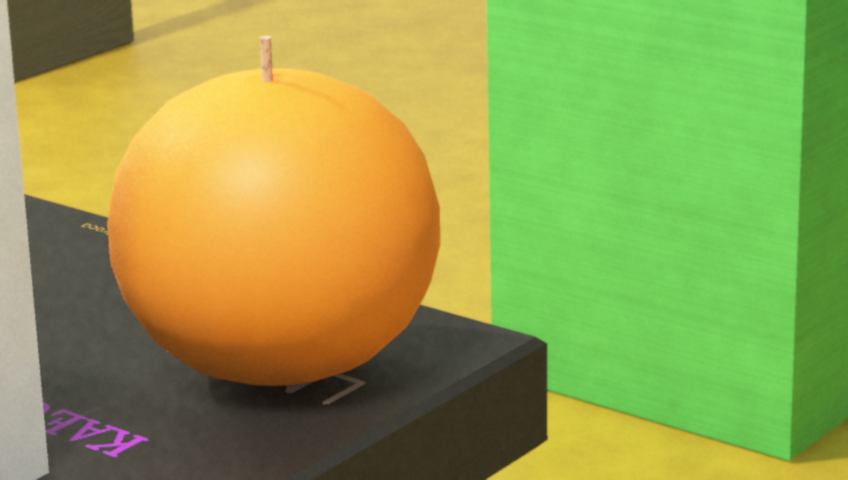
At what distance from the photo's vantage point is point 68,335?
586 mm

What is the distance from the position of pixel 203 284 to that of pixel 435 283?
196.2cm

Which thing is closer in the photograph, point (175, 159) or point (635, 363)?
point (175, 159)

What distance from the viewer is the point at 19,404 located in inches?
19.88

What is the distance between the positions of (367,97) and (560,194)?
63.08 inches

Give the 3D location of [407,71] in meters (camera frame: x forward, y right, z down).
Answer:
(3.173, -0.022, -0.224)

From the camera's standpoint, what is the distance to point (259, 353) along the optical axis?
527mm

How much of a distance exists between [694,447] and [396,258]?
1.611 metres

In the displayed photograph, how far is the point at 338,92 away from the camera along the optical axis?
0.538 m

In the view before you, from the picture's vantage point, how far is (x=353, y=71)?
3.179 m

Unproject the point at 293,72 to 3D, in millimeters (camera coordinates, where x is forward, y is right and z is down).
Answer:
(549, -30, -39)

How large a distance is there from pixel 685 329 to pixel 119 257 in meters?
1.595

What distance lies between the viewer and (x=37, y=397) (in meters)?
0.509

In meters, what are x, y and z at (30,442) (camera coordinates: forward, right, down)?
(0.510, -0.084, 0.043)

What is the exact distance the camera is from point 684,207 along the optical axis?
2062 mm

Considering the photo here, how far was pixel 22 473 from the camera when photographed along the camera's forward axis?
510mm

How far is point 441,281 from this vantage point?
248.5cm

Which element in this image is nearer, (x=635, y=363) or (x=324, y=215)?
(x=324, y=215)

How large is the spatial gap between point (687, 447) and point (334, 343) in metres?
1.610

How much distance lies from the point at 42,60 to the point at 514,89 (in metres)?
1.213

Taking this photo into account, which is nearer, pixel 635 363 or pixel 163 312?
pixel 163 312
